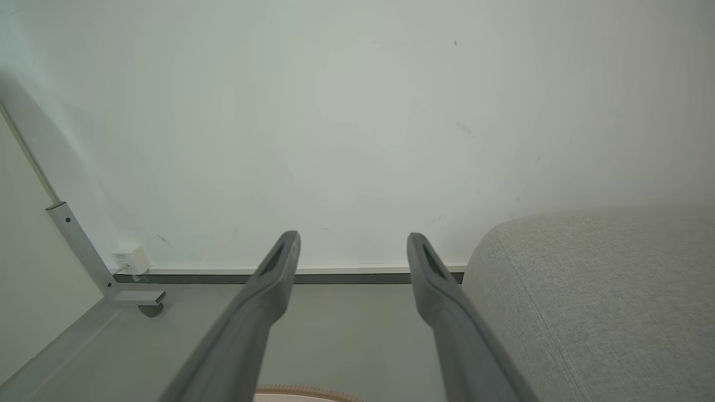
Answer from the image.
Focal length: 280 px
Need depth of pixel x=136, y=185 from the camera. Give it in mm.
773 millimetres from the camera.
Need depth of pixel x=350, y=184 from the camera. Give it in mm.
678 millimetres from the camera.
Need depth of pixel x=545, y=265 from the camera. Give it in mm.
321 millimetres from the camera.
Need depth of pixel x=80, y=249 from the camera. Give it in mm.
717 millimetres from the camera.
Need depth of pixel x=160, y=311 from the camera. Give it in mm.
830 millimetres from the camera.
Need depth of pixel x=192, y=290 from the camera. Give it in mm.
908 millimetres from the camera.
